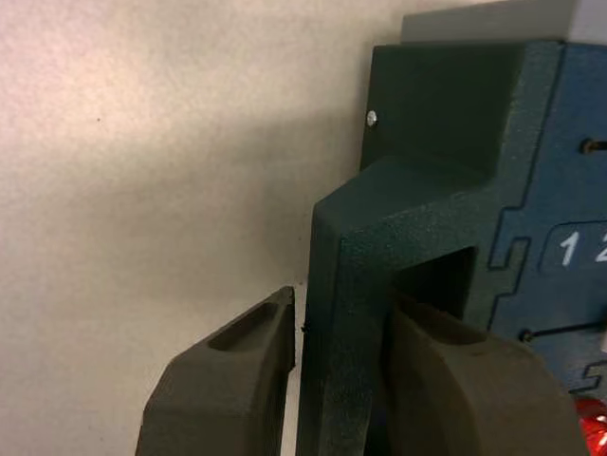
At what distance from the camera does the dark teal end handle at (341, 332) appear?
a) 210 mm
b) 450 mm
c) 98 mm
c)
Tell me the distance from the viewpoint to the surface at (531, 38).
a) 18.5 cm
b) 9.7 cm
b)
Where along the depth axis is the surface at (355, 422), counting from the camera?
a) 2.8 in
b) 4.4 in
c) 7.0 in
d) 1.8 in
b)
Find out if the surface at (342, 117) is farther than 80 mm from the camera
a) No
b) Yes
b)
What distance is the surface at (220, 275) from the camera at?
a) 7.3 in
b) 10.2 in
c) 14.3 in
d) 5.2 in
a)
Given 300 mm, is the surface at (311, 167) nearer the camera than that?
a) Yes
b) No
a)
